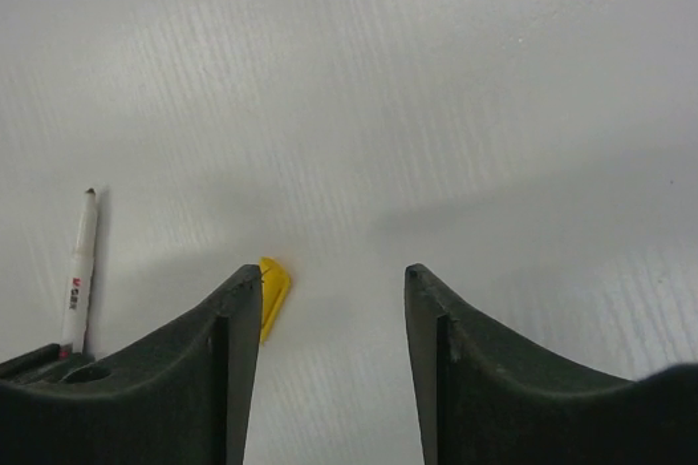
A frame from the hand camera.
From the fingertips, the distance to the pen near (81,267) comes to 5.7 in.
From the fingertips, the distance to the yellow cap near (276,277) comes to 2.3 in.
